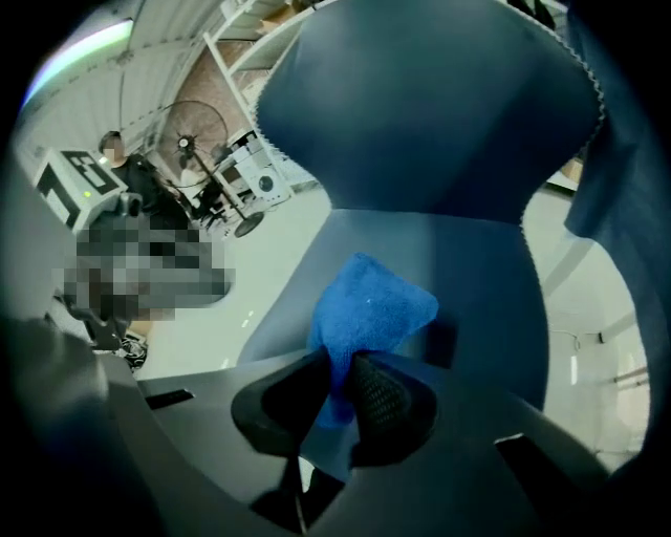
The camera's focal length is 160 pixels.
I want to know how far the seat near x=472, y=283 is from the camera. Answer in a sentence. The camera sees the seat near x=472, y=283 at a depth of 6.0 inches.
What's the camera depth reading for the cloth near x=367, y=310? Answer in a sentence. The distance between the lens and the cloth near x=367, y=310 is 4.1 inches.
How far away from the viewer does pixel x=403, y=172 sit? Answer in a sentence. Pixel x=403, y=172 lies at roughly 8.0 inches from the camera.
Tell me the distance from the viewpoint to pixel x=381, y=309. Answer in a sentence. The image puts pixel x=381, y=309 at a depth of 4.3 inches.
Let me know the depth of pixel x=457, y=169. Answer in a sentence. The distance between the lens and pixel x=457, y=169 is 6.4 inches.
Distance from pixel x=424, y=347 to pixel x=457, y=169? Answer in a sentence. Pixel x=457, y=169 and pixel x=424, y=347 are 8.9 inches apart.
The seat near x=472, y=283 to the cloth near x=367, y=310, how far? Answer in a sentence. Measured in 3D, the distance from the seat near x=472, y=283 to the cloth near x=367, y=310 is 5.7 inches.
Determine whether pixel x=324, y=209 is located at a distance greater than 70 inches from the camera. No
